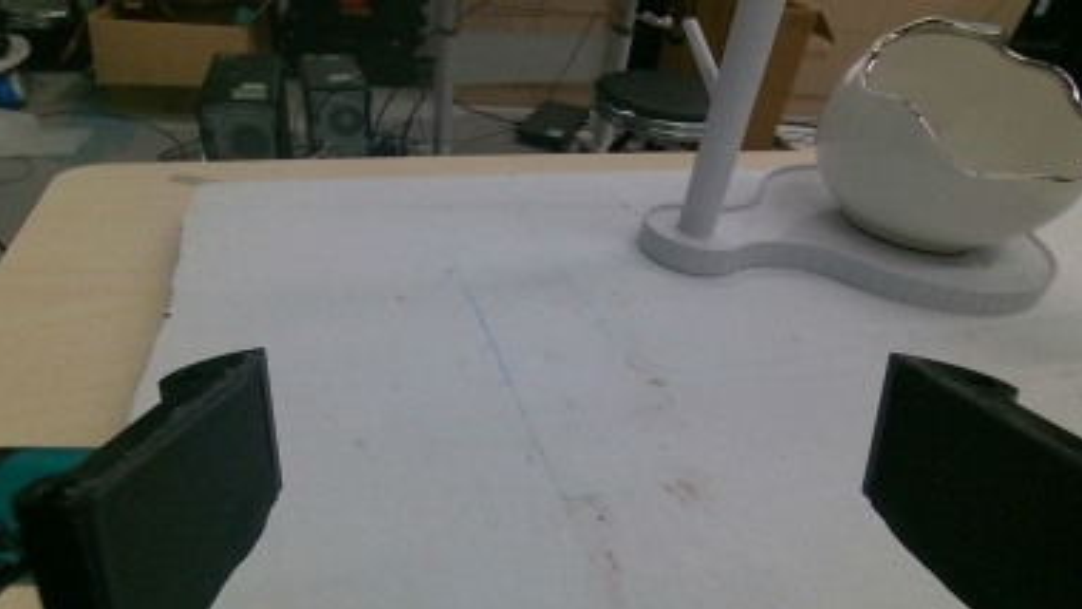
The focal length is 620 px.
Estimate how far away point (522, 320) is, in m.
0.287
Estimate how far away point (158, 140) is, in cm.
207.7
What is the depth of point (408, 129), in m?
2.085
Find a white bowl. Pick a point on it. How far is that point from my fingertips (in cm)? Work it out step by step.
Where the fingertips would meet: at (562, 382), depth ≈ 11.4 cm
White bowl: at (963, 140), depth ≈ 36.9 cm
Forward = object depth - fingertip depth = 36.9 - 11.4 = 25.5 cm
Right of the fingertips ≈ 26.4 cm
Down from the fingertips ≈ -12.8 cm
Distance = √(forward² + right² + down²) = √(25.5² + 26.4² + (-12.8)²) = 38.9 cm
